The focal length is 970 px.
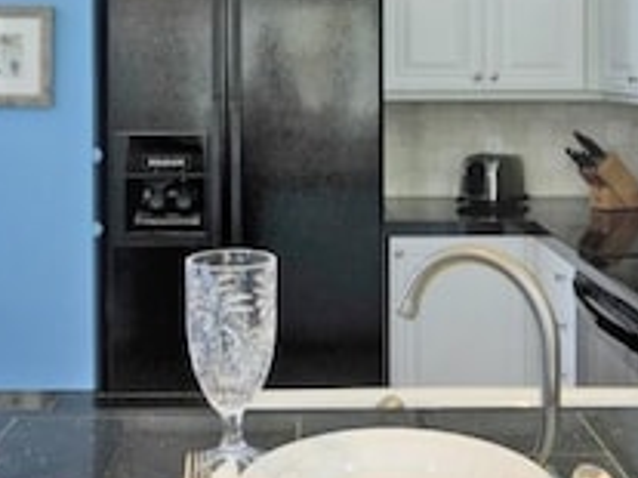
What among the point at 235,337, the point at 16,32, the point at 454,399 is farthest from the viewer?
the point at 16,32

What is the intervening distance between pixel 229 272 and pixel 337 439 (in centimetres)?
20

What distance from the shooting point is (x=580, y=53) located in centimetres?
371

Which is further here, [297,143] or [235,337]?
[297,143]

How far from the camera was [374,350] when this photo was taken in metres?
3.44

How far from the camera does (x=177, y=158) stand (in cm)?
332

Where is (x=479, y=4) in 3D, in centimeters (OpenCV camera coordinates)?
(62, -91, 369)

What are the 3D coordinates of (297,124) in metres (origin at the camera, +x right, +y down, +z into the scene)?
(-0.07, -0.40, 3.32)

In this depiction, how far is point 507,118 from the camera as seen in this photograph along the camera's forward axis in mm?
4053

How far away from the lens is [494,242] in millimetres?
3463

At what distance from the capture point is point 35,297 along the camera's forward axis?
3.39 metres

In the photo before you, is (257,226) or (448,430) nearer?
(448,430)

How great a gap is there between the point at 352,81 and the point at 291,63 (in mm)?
221

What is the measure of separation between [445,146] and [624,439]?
3.04m

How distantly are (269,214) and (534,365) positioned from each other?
42.5 inches

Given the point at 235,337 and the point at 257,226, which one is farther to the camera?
the point at 257,226

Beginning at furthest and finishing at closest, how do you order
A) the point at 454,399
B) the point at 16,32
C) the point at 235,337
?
the point at 16,32
the point at 454,399
the point at 235,337

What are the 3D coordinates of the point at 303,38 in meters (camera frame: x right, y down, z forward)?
(-0.05, -0.69, 3.28)

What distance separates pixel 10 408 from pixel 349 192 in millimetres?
2207

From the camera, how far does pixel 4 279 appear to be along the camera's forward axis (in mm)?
3380

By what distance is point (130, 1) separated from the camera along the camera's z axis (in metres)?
3.24

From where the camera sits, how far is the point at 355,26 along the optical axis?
329 cm

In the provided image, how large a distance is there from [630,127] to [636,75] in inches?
28.8
